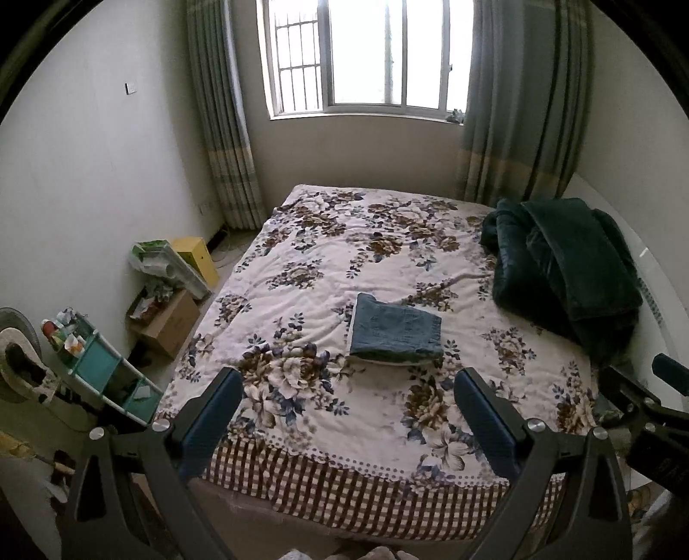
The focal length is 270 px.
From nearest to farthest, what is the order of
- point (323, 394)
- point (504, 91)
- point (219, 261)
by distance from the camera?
point (323, 394), point (504, 91), point (219, 261)

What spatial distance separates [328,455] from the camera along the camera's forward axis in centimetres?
61.0

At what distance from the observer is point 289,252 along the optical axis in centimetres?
121.6

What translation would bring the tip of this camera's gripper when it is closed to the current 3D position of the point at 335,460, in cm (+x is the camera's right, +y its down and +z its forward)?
(-3.3, 41.9, 46.9)

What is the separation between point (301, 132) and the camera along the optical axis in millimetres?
1614

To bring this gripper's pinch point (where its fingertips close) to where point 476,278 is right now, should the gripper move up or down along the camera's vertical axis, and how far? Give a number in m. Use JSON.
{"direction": "up", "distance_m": 0.088}

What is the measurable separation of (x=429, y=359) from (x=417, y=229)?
754 mm

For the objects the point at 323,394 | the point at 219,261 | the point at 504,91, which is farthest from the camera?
the point at 219,261

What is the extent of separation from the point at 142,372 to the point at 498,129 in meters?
2.693

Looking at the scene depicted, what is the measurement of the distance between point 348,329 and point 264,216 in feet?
5.199

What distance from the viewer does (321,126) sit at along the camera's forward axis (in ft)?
5.123

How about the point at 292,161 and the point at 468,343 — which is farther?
the point at 292,161

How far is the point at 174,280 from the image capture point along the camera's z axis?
4.428ft

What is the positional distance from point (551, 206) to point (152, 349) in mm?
2374

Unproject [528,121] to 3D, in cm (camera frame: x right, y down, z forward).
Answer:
(114.1, -106.9, 111.2)

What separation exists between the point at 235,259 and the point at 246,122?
1.085 meters

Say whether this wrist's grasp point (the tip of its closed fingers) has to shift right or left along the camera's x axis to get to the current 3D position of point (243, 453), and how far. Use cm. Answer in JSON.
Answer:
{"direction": "left", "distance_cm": 29.2}

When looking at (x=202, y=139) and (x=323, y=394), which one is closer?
(x=323, y=394)

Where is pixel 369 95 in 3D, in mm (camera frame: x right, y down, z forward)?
(153, -1348, 1462)

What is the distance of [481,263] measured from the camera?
1133 mm

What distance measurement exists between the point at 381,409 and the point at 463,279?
0.669 metres

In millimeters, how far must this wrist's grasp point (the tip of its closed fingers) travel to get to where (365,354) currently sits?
673

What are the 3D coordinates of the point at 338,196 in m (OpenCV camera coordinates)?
(-0.058, -0.585, 1.575)

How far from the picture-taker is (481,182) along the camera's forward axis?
4.935 ft

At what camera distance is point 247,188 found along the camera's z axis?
1.890 metres

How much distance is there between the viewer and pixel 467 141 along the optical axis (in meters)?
1.352

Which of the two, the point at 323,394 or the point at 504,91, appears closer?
the point at 323,394
